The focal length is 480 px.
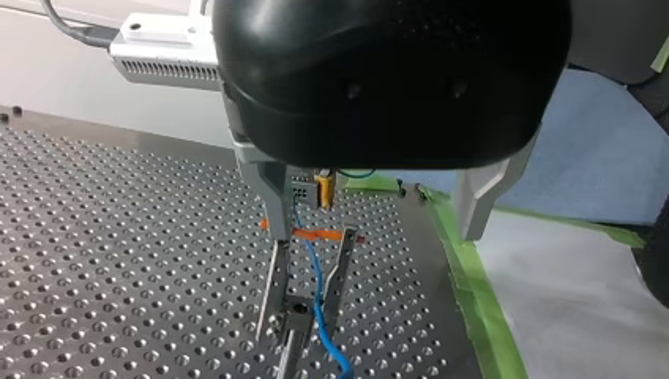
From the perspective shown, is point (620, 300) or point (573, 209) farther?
point (573, 209)

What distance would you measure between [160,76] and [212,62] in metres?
0.037

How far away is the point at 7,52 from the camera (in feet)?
3.208

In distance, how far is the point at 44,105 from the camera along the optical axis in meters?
1.028

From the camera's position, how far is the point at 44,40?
98.3 cm

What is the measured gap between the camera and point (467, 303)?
449mm

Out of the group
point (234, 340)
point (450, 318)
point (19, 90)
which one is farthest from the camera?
point (19, 90)

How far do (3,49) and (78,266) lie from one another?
2.769 feet

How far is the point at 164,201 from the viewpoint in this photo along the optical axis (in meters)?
0.492

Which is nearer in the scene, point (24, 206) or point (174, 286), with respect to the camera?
point (174, 286)

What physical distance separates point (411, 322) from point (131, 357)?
0.712 feet

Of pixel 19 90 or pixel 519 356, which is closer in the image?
pixel 519 356

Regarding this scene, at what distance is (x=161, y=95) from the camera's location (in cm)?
104.2

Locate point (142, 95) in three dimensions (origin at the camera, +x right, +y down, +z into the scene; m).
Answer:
(-0.428, -0.236, 1.044)

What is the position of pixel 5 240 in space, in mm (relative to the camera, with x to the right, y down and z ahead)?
(-270, 29, 388)

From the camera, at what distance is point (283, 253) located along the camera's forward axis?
18.6cm

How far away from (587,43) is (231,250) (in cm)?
101.1

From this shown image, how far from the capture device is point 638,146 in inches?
33.83

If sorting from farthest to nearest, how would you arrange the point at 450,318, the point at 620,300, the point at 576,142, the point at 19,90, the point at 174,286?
the point at 19,90 → the point at 576,142 → the point at 620,300 → the point at 450,318 → the point at 174,286

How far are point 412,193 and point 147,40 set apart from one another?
45.5cm

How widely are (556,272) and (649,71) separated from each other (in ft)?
2.193

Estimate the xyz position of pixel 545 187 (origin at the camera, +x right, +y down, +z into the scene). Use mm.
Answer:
(328, -28, 770)

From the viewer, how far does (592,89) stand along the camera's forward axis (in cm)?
100.1
